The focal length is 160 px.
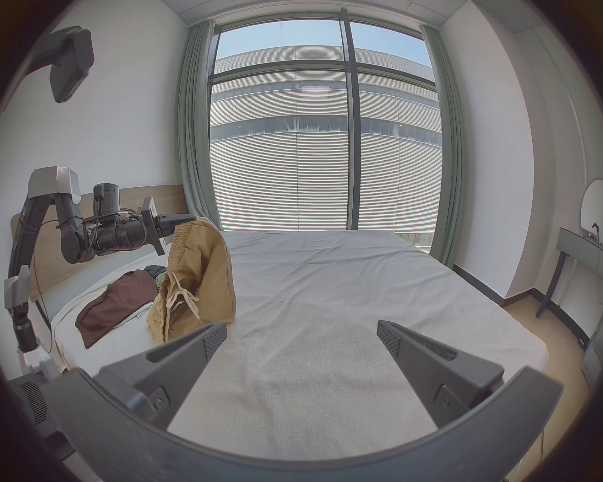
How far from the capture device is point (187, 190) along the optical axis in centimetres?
127.4

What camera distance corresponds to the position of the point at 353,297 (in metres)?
0.540

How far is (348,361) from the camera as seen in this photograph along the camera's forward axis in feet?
1.012

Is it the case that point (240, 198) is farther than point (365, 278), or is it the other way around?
point (240, 198)

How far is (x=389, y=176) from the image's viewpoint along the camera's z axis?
52.24 inches

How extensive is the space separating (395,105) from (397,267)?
1547 millimetres

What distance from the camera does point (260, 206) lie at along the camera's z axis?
1.524 meters

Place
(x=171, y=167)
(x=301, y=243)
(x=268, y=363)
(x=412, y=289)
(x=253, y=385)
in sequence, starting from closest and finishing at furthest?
(x=253, y=385) → (x=268, y=363) → (x=412, y=289) → (x=301, y=243) → (x=171, y=167)

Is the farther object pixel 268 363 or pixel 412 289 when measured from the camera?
pixel 412 289

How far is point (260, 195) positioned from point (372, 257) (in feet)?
3.735

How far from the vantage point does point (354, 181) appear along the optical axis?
1.343 m

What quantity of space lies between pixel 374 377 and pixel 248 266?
2.256 ft

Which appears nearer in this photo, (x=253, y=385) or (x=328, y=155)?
(x=253, y=385)

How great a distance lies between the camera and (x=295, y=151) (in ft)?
4.573

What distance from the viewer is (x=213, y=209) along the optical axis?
142.8 cm

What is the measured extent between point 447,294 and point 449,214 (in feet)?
4.032

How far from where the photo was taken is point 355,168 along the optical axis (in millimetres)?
1303

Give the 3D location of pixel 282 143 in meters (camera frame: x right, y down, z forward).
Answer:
(-0.170, -0.902, 1.370)

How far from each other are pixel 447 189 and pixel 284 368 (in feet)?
6.067

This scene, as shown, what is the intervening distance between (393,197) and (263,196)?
123.3 centimetres

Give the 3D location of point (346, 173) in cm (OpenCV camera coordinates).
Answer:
(43.9, -64.7, 145.5)

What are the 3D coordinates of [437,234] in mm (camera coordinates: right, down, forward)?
(1367, -66, 1327)

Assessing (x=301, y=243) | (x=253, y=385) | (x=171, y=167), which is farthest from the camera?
(x=171, y=167)
